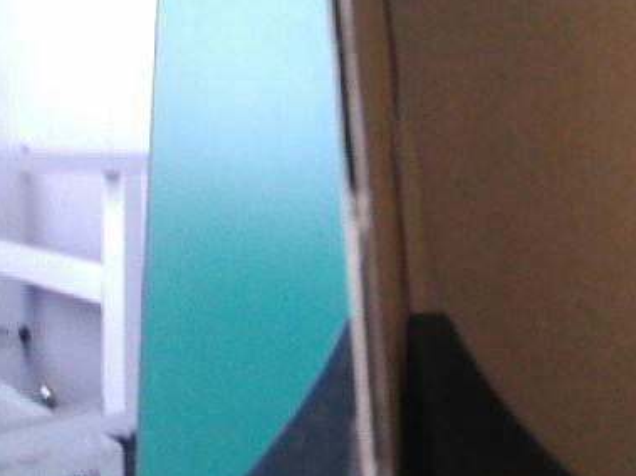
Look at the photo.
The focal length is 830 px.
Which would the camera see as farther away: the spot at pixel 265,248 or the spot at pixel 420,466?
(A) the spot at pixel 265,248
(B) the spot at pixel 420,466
A

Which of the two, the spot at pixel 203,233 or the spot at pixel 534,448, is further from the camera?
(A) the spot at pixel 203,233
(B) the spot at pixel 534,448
A

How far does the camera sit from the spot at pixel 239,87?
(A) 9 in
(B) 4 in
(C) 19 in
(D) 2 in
C

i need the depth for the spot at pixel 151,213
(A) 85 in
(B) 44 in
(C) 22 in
C

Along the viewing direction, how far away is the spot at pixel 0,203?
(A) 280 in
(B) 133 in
B

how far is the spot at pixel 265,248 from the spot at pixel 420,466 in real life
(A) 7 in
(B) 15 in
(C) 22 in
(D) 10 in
B

